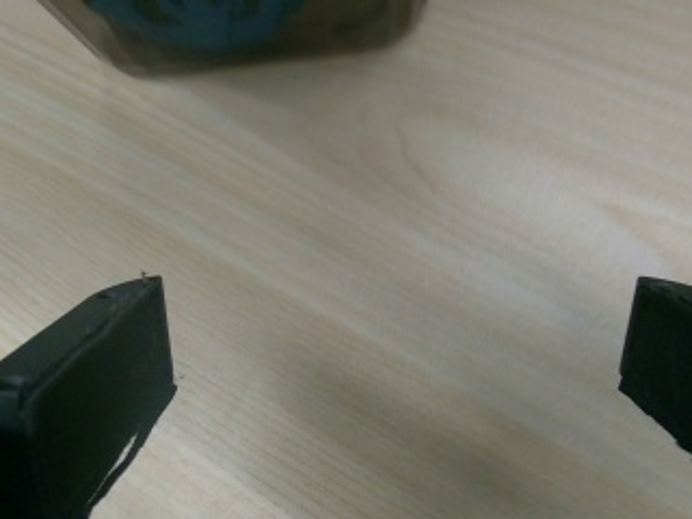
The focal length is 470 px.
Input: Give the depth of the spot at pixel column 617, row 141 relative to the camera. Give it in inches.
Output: It's 5.8 in away.
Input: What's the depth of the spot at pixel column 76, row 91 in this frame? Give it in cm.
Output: Roughly 17.7 cm.
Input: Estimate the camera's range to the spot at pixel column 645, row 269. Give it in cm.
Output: It's 13.5 cm away.
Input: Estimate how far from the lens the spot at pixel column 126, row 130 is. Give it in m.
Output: About 0.169 m from the camera.
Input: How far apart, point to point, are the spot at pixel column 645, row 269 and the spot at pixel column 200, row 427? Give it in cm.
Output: Around 13.7 cm.
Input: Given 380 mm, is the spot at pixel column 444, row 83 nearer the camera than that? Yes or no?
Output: Yes.
